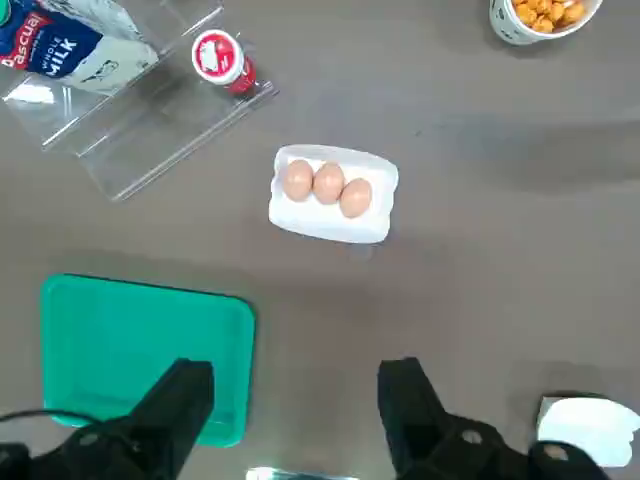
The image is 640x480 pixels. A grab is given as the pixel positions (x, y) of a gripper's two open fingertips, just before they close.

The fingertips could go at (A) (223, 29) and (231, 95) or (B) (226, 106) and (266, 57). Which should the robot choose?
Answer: A

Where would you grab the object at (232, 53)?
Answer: [[205, 88], [242, 36]]

